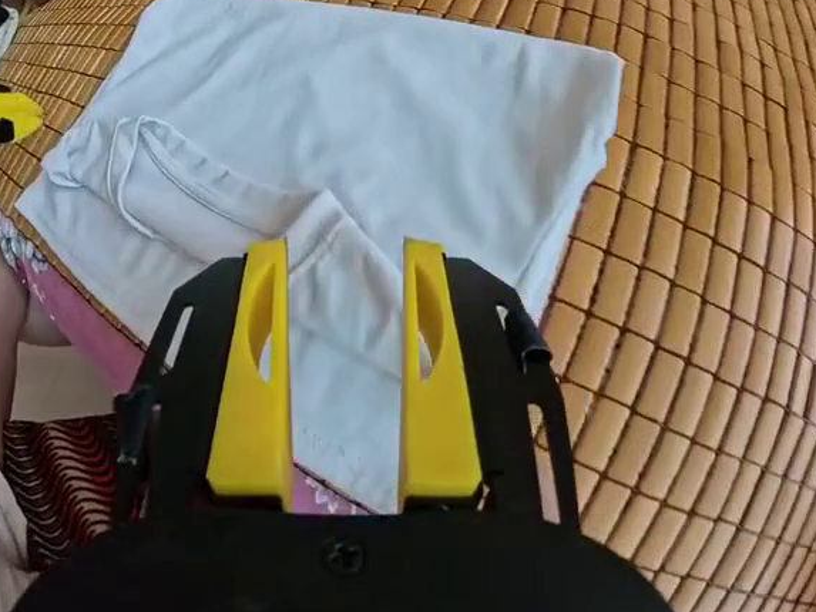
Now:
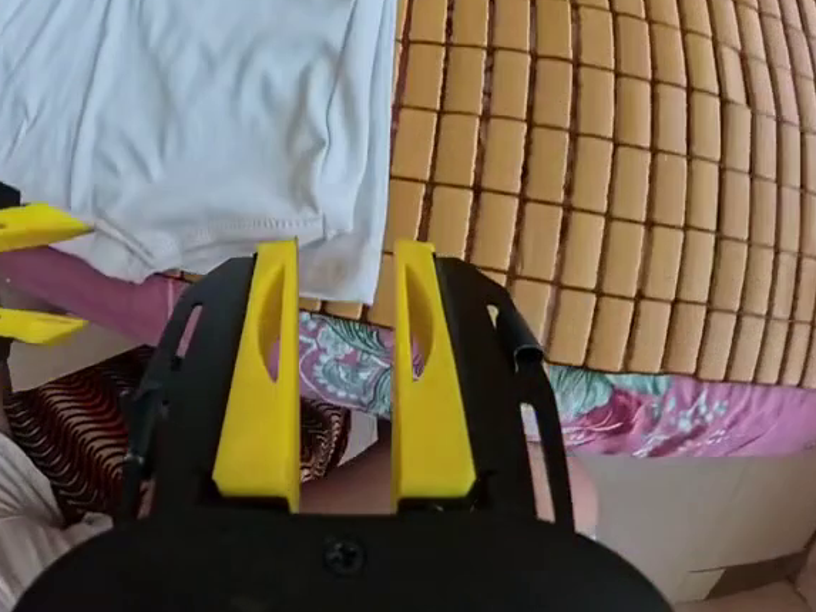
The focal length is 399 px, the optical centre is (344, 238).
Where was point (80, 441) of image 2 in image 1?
[71, 498]
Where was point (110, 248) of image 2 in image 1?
hidden
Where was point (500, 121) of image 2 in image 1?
[608, 401]
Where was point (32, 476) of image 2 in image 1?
[10, 511]
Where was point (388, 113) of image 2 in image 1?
hidden
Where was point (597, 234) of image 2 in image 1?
[648, 512]
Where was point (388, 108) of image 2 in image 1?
hidden
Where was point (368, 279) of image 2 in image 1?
hidden
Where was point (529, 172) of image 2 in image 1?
[615, 452]
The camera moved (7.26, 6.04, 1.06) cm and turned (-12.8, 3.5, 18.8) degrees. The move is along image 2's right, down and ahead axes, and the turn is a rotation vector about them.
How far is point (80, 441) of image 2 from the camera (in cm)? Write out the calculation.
Same point in image 1: (71, 498)
Lens distortion: too large to triangulate
Depth by eye ≈ 35.1 cm
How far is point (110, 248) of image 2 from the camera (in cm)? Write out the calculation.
Same point in image 1: hidden, so can't triangulate
Depth by eye ≈ 26.4 cm
